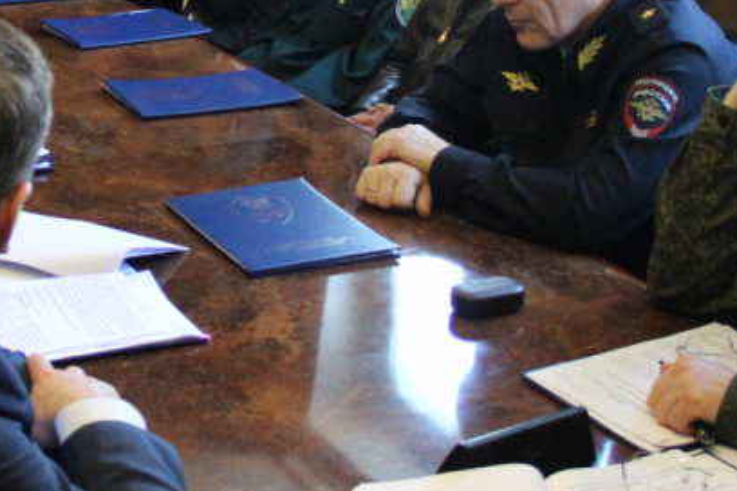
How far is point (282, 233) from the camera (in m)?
2.240
